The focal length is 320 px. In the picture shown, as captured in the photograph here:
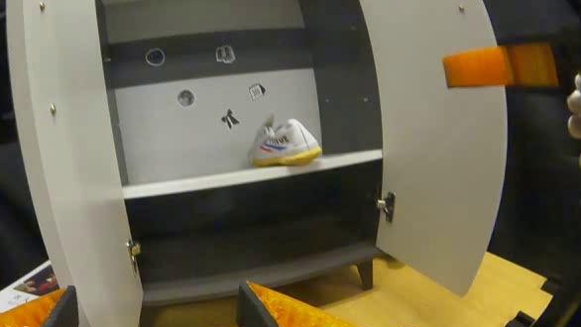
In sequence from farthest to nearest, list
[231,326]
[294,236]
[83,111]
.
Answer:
[294,236] > [231,326] > [83,111]

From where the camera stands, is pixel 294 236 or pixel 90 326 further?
pixel 294 236

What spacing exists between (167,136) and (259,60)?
0.31 m

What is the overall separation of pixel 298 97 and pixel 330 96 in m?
0.09

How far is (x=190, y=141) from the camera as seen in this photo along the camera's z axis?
71.3 cm

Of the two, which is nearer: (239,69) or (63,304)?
(63,304)

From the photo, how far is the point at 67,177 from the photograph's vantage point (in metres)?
0.20

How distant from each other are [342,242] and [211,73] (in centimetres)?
51.6

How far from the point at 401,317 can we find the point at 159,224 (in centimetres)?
59.2

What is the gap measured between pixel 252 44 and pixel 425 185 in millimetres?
536

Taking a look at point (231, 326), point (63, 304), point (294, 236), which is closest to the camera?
point (63, 304)

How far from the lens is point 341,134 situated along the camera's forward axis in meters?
0.73

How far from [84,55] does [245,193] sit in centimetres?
53.2

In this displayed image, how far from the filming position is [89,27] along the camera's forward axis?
313 mm

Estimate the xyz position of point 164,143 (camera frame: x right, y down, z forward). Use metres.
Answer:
(-0.290, -0.054, 0.688)

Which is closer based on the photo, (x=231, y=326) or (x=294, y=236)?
(x=231, y=326)

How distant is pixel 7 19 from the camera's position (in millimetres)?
129

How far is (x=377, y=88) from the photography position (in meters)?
0.58

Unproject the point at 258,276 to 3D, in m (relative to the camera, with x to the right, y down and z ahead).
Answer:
(-0.043, 0.221, 0.520)

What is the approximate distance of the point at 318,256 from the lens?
0.59 metres

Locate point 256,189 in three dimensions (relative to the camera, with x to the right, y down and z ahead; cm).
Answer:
(-8.1, 7.2, 76.3)

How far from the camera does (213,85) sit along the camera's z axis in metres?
0.71

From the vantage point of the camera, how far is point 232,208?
0.75 m
